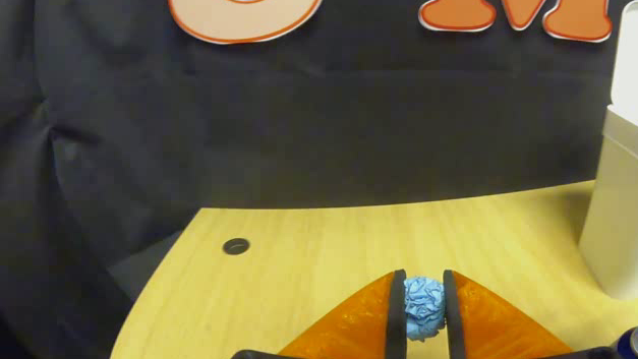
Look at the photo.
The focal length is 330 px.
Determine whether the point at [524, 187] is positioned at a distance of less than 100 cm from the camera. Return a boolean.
true
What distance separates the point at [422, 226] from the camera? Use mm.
approximately 570 mm
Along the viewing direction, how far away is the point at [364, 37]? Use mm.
approximately 411 mm
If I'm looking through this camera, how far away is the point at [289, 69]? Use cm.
approximately 45.4 cm
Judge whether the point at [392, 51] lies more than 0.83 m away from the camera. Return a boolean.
false
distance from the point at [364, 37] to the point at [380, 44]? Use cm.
approximately 2.5 cm
